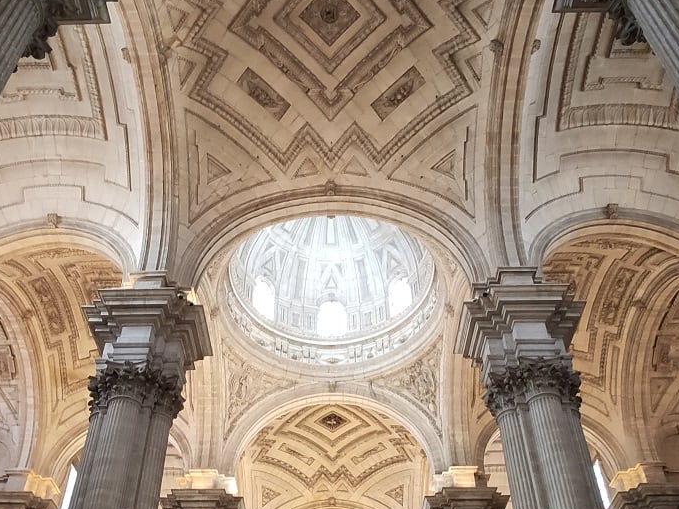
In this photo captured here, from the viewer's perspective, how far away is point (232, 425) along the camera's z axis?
22.5m

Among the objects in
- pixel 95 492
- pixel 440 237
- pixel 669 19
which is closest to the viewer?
pixel 669 19

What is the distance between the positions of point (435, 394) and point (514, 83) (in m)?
9.14

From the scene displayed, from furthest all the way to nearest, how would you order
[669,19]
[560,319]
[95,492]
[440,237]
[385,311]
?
[385,311] → [440,237] → [560,319] → [95,492] → [669,19]

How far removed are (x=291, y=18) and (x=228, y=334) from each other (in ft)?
30.3

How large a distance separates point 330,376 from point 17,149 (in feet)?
36.1

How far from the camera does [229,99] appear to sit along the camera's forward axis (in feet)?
58.6

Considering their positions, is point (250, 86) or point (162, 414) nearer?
point (162, 414)

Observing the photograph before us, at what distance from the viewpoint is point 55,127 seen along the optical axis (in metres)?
17.1

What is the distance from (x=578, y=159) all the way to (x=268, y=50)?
6700mm

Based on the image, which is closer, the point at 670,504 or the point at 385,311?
the point at 670,504

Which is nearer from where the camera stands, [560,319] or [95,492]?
[95,492]

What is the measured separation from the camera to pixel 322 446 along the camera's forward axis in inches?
1087

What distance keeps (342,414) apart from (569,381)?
13.7 metres

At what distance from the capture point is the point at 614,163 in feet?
57.4

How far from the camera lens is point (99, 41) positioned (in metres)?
16.3

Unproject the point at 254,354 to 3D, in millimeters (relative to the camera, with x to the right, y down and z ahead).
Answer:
(-2444, 2904, 23517)

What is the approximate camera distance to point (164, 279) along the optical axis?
1541 cm

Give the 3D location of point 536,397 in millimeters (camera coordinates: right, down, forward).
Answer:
(3311, 2432, 13846)

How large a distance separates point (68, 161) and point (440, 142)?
25.5 feet

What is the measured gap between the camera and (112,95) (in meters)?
16.9

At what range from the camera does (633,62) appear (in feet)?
55.6

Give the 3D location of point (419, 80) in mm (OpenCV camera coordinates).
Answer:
(1641, -3512, 18004)
